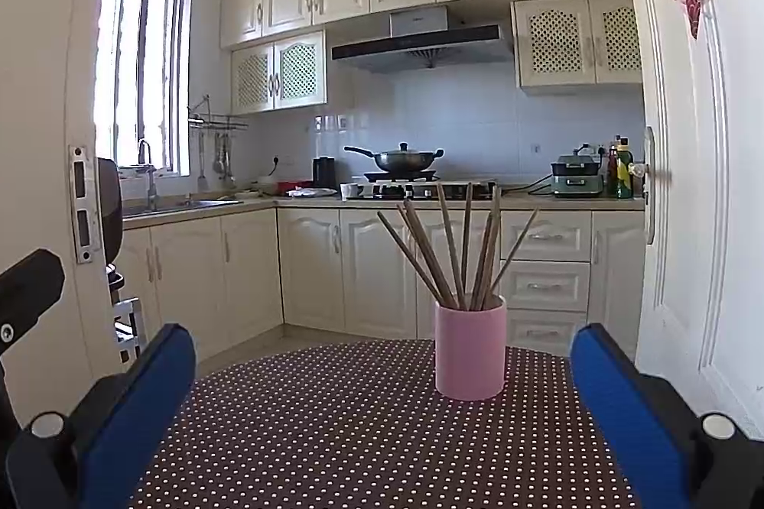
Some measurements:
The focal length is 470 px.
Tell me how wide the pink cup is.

Close to 7.6 cm.

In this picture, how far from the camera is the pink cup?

47.0 cm, roughly.

